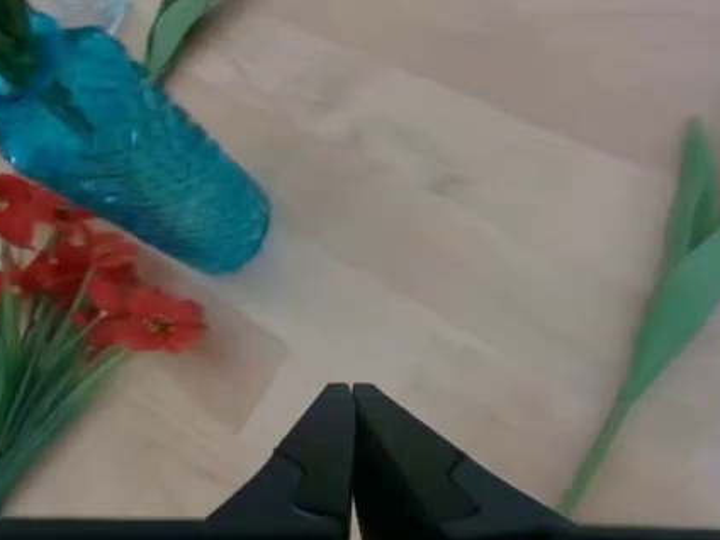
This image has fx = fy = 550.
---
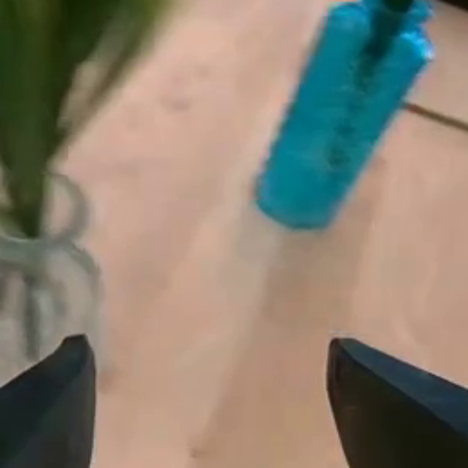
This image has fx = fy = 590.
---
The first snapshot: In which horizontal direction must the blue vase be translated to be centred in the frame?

right

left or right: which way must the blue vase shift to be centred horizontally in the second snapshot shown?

left

